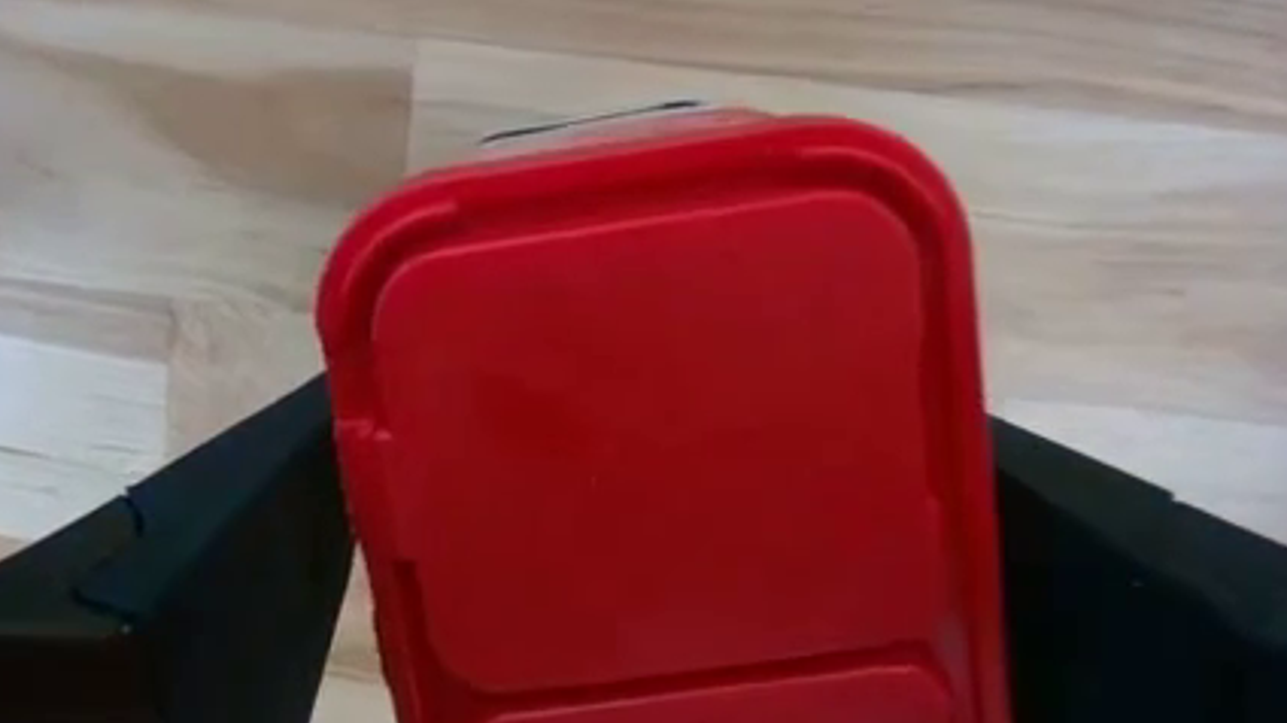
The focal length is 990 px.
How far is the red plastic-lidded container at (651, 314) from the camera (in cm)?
7.1
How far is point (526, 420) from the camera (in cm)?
6.9
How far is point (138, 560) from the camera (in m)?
0.065
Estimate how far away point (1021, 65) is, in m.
0.142
